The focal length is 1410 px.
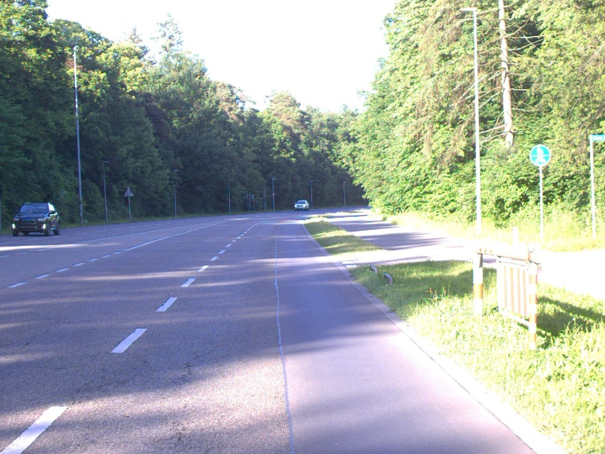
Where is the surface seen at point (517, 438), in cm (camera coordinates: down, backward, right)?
(143, -968, 146)

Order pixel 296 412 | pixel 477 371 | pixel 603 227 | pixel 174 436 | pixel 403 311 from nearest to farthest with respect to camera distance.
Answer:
pixel 174 436 → pixel 296 412 → pixel 477 371 → pixel 403 311 → pixel 603 227

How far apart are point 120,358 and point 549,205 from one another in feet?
118

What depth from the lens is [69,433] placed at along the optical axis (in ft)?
31.4

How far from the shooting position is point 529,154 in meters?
51.4

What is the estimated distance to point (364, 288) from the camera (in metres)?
26.7

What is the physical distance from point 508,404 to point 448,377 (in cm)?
191

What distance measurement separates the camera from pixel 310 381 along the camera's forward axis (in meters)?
12.6

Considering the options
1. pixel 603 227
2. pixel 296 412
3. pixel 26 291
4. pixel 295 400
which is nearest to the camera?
pixel 296 412

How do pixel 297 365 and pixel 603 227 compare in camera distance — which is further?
pixel 603 227

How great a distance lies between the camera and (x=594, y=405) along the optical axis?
10645mm

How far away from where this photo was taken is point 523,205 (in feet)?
168

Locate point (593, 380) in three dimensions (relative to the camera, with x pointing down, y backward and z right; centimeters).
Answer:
(132, -1231, 252)

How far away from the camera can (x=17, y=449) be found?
892 cm

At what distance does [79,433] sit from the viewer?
9.59 metres

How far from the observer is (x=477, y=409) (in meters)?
11.1

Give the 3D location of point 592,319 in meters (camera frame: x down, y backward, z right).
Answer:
(1.16, -17.96, 3.67)

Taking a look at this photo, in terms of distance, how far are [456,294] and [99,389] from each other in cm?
1194

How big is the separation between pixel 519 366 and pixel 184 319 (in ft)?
24.5

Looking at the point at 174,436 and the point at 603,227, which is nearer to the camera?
the point at 174,436

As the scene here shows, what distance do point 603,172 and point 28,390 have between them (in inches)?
1371

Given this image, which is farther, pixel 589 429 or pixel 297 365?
pixel 297 365

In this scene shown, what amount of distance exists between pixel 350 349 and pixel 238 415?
16.7 ft
